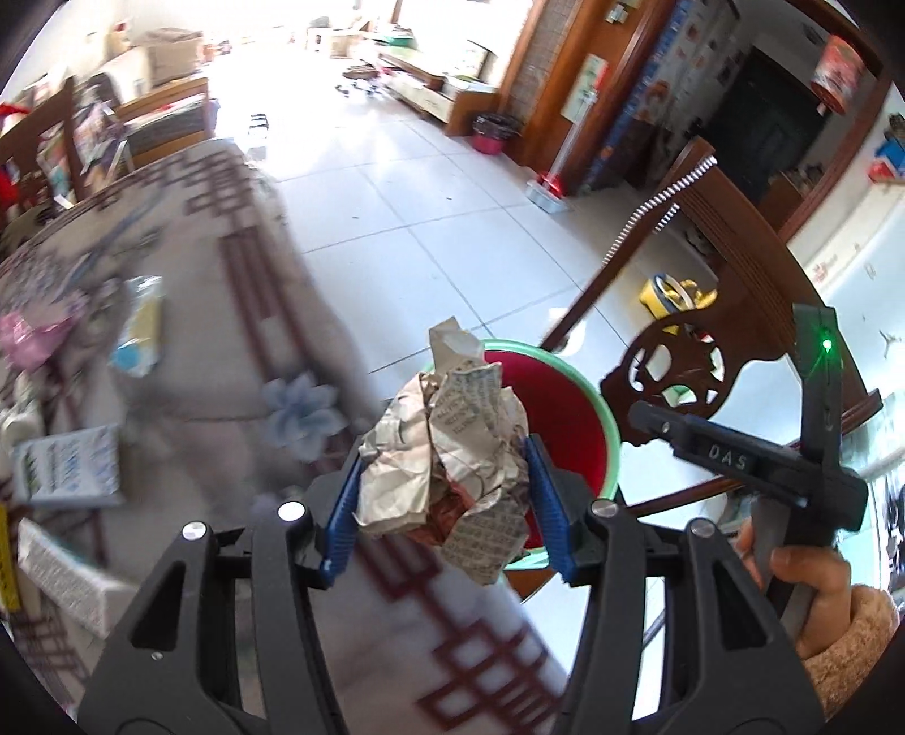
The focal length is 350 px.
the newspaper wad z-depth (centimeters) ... 9
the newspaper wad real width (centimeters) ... 5
